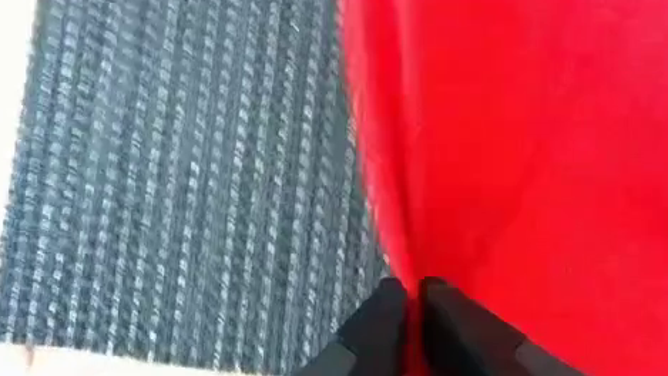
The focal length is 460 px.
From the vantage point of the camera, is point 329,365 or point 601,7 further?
point 601,7

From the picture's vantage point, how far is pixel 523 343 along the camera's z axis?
0.069m

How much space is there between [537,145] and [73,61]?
16.1 cm

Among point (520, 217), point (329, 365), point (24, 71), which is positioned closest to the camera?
point (329, 365)

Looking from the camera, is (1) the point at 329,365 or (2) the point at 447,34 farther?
(2) the point at 447,34

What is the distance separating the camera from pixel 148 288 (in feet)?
0.512

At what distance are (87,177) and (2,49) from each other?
5.8cm

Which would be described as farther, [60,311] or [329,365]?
[60,311]

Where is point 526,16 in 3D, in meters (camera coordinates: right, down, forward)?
(0.061, -0.054, 0.143)

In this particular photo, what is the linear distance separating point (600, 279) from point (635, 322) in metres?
0.016

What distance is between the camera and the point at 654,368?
0.124 m

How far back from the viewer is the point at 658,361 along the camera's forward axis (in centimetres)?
12.4

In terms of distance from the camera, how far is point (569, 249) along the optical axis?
13.2 cm

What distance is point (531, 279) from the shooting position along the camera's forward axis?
0.131 metres

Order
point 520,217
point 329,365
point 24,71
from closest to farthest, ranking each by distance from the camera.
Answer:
point 329,365
point 520,217
point 24,71

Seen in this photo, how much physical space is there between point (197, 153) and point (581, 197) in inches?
4.91

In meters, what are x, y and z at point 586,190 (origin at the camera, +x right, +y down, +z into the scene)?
(0.077, 0.001, 0.135)

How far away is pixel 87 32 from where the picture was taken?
17.3cm

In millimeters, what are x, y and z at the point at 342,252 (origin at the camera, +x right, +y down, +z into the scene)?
(3, 21, 147)

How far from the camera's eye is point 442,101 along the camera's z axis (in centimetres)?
14.0

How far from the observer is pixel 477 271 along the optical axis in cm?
13.2

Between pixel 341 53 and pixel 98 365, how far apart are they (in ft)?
0.430
